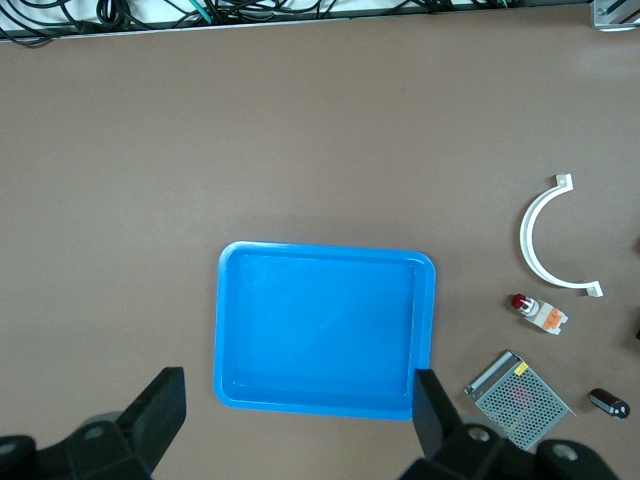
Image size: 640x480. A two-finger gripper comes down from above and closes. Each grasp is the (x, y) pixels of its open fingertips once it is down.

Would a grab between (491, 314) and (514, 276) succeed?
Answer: No

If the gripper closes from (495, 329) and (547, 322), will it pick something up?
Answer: No

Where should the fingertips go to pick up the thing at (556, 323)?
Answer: [[525, 326], [543, 295]]

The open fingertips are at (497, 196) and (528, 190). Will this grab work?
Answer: No

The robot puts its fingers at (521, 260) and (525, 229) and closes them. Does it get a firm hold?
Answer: No

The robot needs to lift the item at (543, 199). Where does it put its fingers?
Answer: [[513, 250], [534, 244]]

